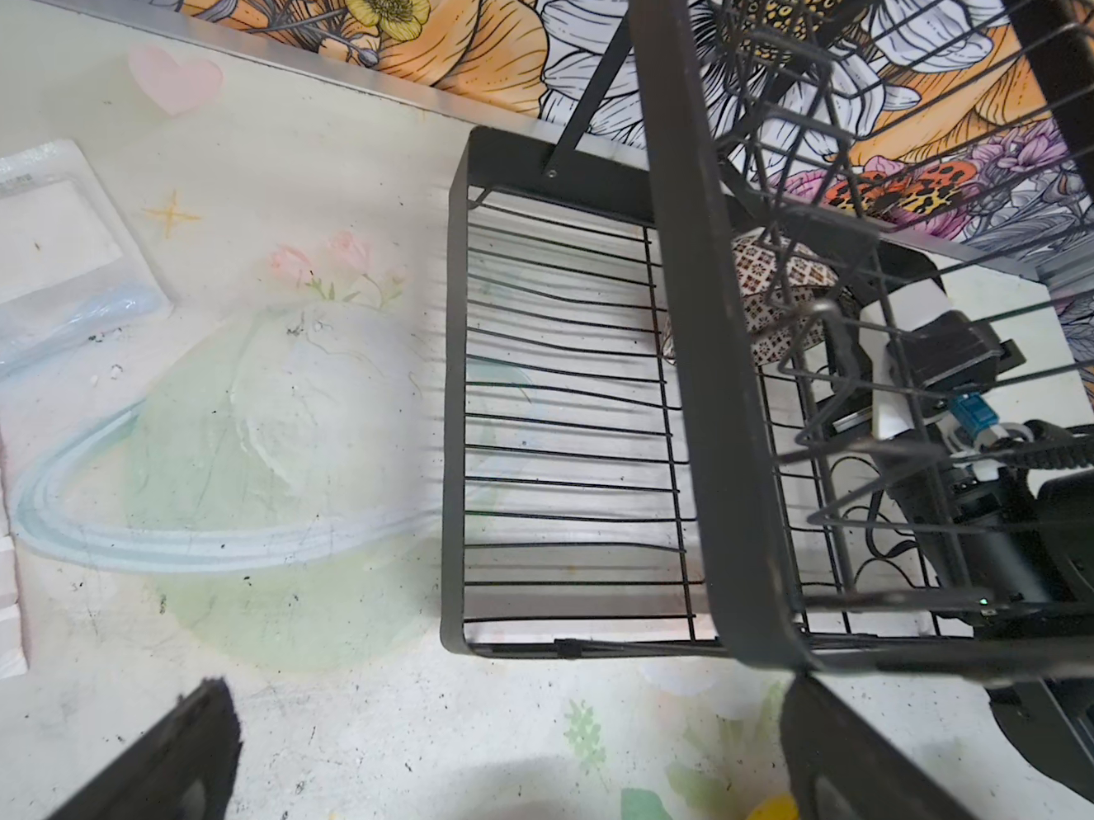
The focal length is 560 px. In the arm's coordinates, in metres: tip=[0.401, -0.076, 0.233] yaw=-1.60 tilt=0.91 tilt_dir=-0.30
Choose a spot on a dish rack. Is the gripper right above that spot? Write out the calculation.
Dish rack: at (590, 247)
Spot straight below the gripper: (362, 672)
Offset right in the picture ≈ 0.134 m
Offset up in the picture ≈ 0.263 m
Picture right, in the arm's axes = (cos(yaw), sin(yaw)) = (cos(-1.60), sin(-1.60)) = (-0.029, -1.000)
Picture up, in the arm's axes = (-sin(yaw), cos(yaw)) = (1.000, -0.029)
Move = offset right × picture right + offset up × picture up = 0.134 × (-0.029, -1.000) + 0.263 × (1.000, -0.029) = (0.259, -0.142) m
Target = tip + move = (0.401, -0.076) + (0.259, -0.142) = (0.660, -0.218) m
Distance to move = √(0.259² + (-0.142)²) = 0.295 m
Lined up (within 0.02 m)? 0.295 ≥ 0.02, so no
